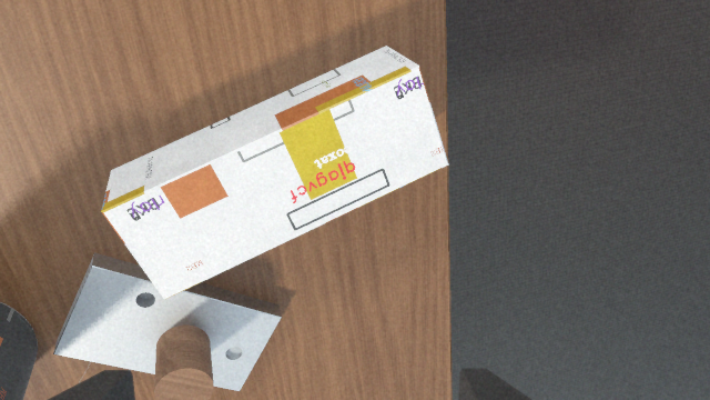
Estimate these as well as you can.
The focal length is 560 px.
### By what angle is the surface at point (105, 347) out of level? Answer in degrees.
0

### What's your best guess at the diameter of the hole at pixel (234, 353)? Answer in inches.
0.4

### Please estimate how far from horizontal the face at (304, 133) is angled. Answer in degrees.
0

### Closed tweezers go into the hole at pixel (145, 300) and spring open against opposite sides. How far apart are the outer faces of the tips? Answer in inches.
0.4

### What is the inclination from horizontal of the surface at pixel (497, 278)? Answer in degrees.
0

